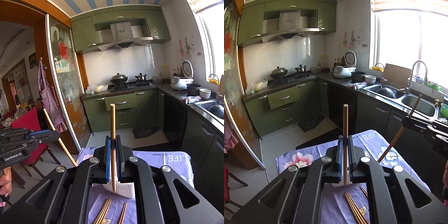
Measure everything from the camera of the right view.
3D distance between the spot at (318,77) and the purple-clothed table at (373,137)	137 cm
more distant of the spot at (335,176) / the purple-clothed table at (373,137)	the purple-clothed table at (373,137)
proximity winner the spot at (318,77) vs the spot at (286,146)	the spot at (286,146)
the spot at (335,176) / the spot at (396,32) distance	165 cm
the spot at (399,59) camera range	112 cm
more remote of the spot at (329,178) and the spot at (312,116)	the spot at (312,116)
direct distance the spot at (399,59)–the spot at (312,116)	172 cm
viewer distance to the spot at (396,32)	95 cm
